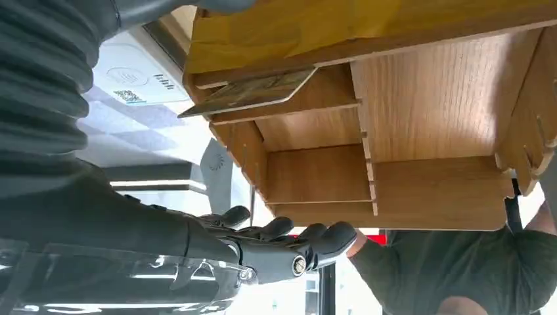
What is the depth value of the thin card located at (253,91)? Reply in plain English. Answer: About 13.1 cm.
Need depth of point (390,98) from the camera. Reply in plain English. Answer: I'd estimate 20.7 cm.
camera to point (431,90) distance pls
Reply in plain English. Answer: Roughly 19.6 cm from the viewpoint.
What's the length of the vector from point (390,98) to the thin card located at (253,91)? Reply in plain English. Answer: I'd say 12.0 cm.
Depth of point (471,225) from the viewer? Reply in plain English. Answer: Maybe 21.9 cm.
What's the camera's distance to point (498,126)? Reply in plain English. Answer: 20.8 cm, roughly.
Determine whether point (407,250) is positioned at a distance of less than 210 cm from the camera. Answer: yes
